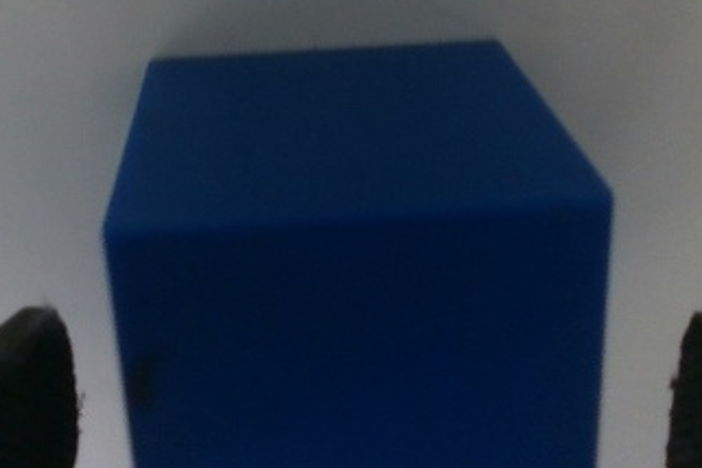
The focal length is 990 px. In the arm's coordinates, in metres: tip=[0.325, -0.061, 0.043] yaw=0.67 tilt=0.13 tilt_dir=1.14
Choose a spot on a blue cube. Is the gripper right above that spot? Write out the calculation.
Blue cube: at (357, 228)
Spot straight below the gripper: (370, 389)
Error right in the image ~ -0.004 m
Error up in the image ~ 0.029 m
Image right, in the arm's axes = (cos(yaw), sin(yaw)) = (cos(0.67), sin(0.67)) = (0.784, 0.621)
Image up, in the arm's axes = (-sin(yaw), cos(yaw)) = (-0.621, 0.784)
Move = error right * image right + error up * image up = -0.004 * (0.784, 0.621) + 0.029 * (-0.621, 0.784) = (-0.021, 0.020) m
Target = tip + move = (0.325, -0.061) + (-0.021, 0.020) = (0.304, -0.041) m
Length of the move = sqrt((-0.021)**2 + 0.020**2) = 0.029 m
Lined up (within 0.02 m)? 0.029 >= 0.02, so no
